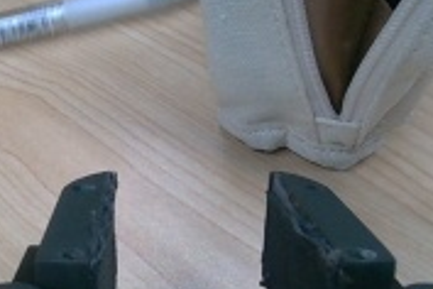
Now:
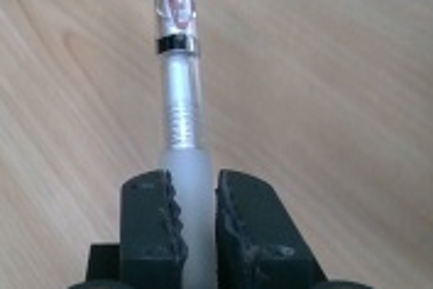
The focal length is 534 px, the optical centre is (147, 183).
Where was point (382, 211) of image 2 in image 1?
[166, 120]
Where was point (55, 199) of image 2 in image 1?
out of view
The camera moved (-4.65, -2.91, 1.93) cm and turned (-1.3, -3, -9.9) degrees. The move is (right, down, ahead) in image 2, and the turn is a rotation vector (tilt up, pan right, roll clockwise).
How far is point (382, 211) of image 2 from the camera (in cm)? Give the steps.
Match in image 1: (166, 120)
Lens distortion: small
With the camera's turn undone = (166, 120) rotated by (1.3, 3, 9.9) degrees = (206, 114)
Parallax in x = 206 − 382 = -176 px
Pixels from centre = 206 − 147 = 59 px
Depth = (focal length × move right − pixels from centre × move ahead) / parallax = (534 × (-4.65) − 59 × 1.93) / (-176) = (-2483.1 − 113.87) / (-176) = -2596.97 / (-176) = 14.8 cm
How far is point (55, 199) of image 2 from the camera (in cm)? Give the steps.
Match in image 1: out of view, so can't triangulate
Depth by eye ≈ 15.5 cm
